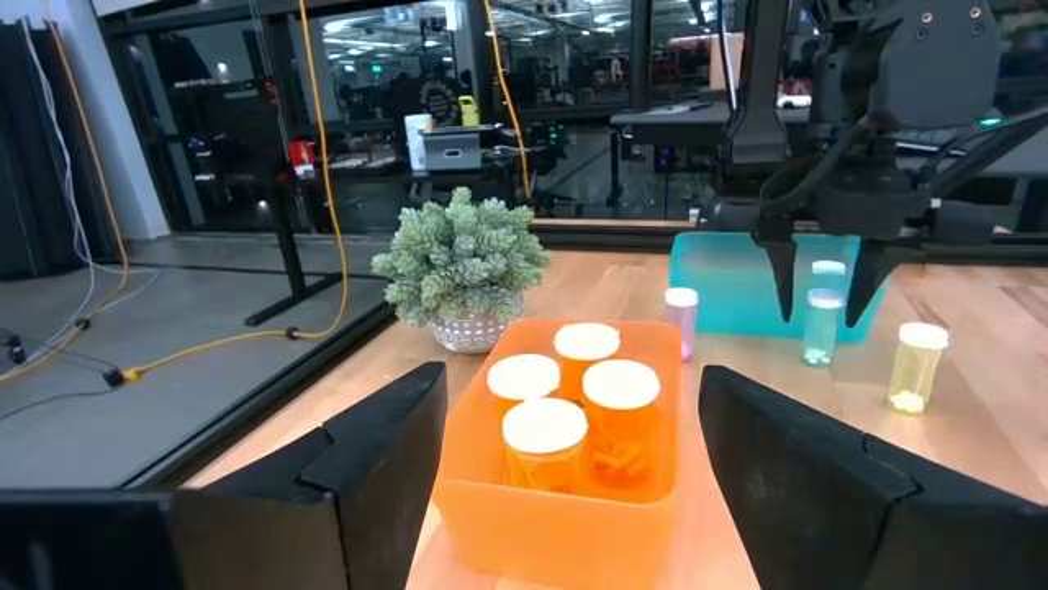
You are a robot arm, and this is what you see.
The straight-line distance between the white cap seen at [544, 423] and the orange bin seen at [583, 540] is 62 mm.
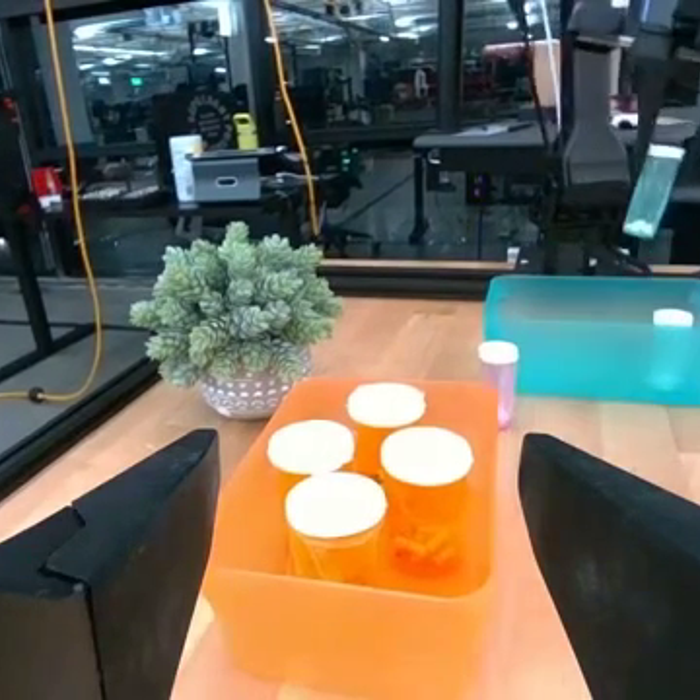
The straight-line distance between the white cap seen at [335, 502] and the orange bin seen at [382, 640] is 62 mm.
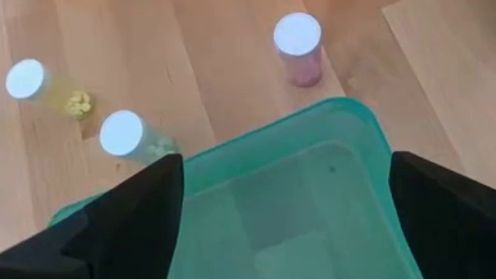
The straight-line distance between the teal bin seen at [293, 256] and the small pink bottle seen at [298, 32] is 137 mm.
